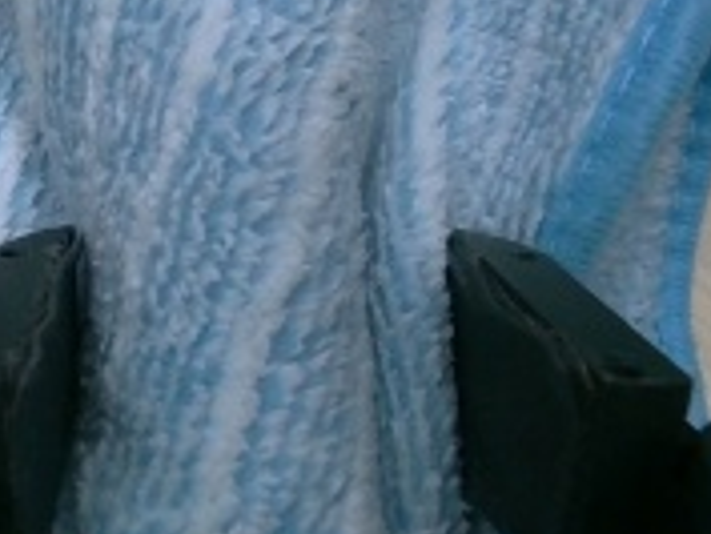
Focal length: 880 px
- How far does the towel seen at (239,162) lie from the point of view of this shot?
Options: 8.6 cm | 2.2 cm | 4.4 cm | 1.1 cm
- 8.6 cm
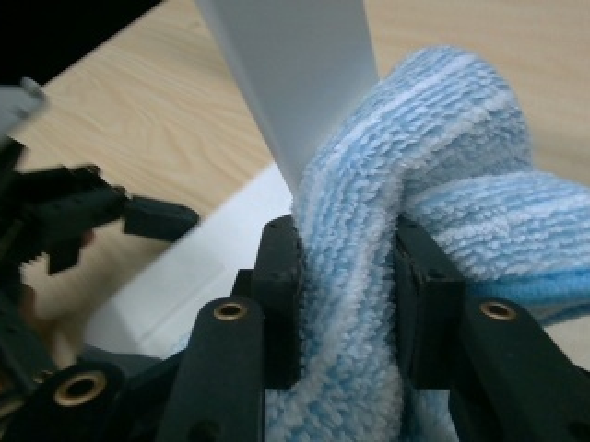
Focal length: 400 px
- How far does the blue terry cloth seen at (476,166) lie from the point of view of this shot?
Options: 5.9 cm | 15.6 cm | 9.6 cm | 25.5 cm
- 9.6 cm
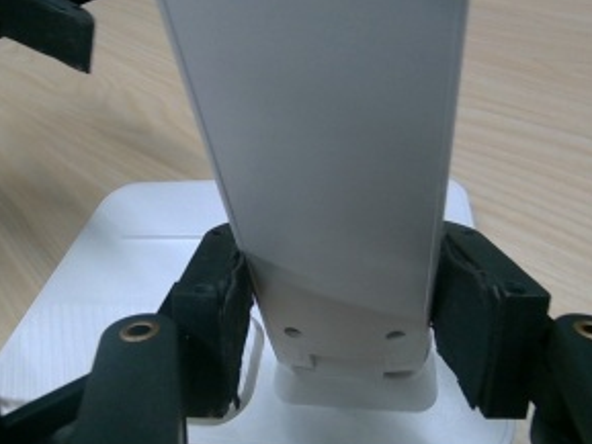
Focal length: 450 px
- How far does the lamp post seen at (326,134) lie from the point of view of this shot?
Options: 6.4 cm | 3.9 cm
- 6.4 cm
